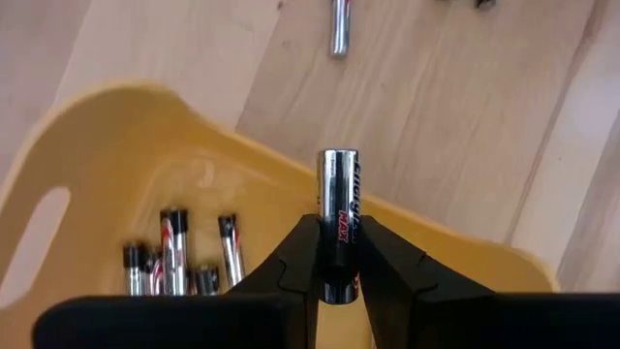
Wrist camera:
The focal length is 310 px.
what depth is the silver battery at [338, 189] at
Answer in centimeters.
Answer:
9.8 cm
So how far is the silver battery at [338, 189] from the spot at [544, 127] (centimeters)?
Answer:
20.2 cm
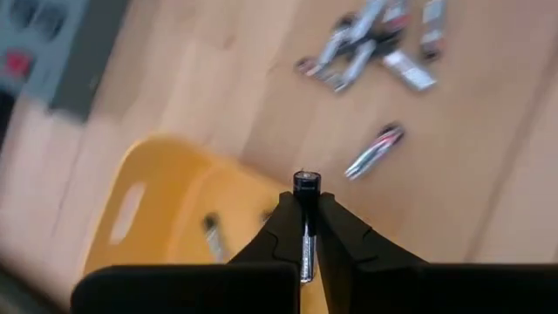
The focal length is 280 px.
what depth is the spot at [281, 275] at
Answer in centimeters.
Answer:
3.5 cm
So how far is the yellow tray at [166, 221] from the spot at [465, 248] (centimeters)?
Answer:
24.1 cm
